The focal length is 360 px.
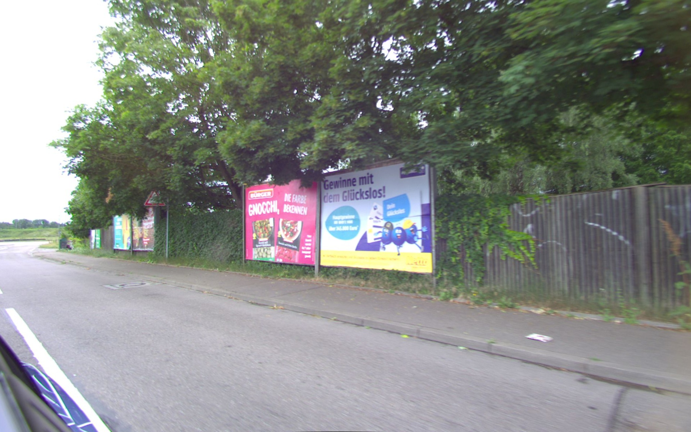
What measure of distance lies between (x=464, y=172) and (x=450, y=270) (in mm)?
4037

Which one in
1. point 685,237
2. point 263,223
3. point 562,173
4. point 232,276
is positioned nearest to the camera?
point 685,237

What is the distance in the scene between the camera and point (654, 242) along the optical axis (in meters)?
5.51

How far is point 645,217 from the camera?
5.57 meters

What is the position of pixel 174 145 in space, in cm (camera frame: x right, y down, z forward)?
(-595, -239, 1285)

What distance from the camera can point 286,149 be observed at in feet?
26.2

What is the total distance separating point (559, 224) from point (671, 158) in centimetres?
2526

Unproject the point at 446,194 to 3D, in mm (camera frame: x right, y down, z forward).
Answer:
(2305, -439, 7819)

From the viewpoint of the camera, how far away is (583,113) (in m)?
7.00

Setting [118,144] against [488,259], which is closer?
[488,259]

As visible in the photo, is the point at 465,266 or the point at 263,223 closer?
the point at 465,266

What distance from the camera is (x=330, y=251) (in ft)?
32.8

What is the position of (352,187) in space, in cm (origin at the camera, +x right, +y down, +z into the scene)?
(32, -70, 961)

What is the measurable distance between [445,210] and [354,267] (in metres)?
2.91

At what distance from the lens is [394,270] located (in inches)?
331

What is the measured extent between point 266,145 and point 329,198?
2801mm

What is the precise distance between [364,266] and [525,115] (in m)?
4.99

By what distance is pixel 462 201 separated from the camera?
7.44m

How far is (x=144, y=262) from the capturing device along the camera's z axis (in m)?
18.1

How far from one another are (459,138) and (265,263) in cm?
799

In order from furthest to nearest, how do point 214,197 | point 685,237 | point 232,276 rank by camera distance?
1. point 214,197
2. point 232,276
3. point 685,237

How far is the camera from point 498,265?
704 centimetres

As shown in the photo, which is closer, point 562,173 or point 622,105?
point 622,105
